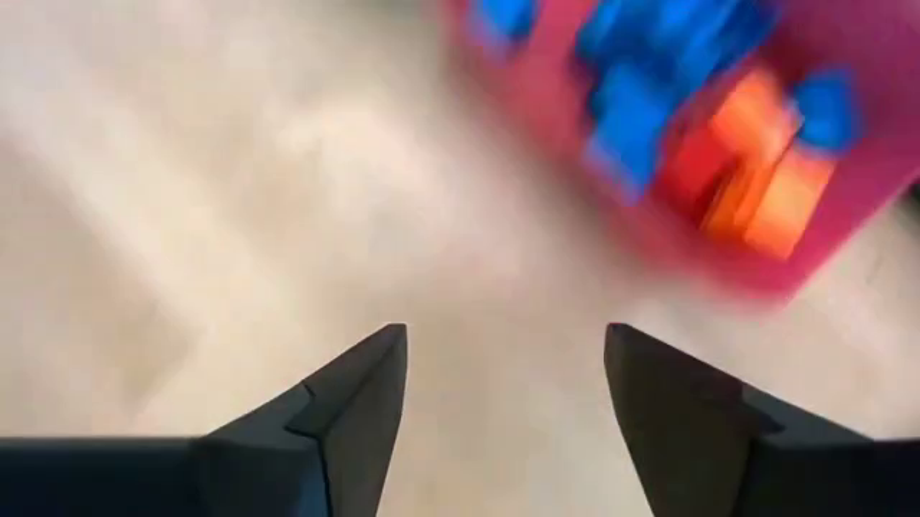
[INFO] object width the blue block at (822, 94) (centimetres): 2.2
[INFO] the blue block at (822, 94) span (centimetres): 3.4
